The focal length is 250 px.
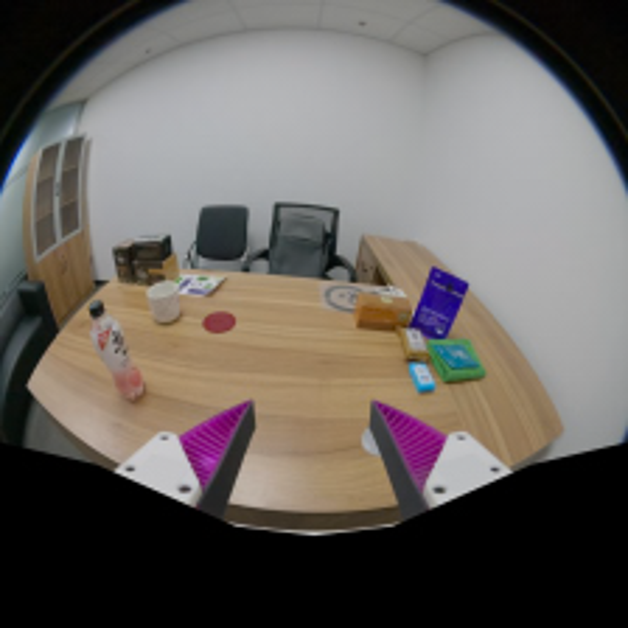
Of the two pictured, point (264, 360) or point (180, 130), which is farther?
point (180, 130)

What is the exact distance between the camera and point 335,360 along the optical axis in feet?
1.811

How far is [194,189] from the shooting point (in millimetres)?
1611

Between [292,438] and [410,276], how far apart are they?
2.928 ft

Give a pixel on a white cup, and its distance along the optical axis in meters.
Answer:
(166, 309), 0.544 meters

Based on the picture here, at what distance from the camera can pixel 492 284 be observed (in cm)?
88.9

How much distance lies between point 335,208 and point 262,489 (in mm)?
1515

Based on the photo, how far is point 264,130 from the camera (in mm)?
1400

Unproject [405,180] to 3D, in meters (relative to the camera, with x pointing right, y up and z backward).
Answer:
(0.709, 1.036, -1.624)

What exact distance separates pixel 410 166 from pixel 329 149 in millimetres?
646

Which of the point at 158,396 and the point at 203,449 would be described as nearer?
the point at 203,449

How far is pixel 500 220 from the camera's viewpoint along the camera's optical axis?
792mm

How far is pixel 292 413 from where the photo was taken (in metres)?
0.420

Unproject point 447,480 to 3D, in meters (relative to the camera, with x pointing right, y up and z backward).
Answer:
(0.047, -0.060, -0.061)

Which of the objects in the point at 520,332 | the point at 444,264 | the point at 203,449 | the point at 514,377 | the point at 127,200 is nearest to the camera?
the point at 203,449

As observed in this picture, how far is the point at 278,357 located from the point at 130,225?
2222 millimetres

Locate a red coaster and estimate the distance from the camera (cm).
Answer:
[225,323], 61.1 cm

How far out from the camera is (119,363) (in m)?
0.314

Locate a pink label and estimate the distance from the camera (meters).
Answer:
(119, 354), 0.312 meters

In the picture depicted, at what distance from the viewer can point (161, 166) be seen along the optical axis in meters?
1.453

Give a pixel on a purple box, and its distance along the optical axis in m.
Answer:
(441, 304), 0.623 m

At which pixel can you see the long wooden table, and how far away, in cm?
(281, 393), 45.6 cm
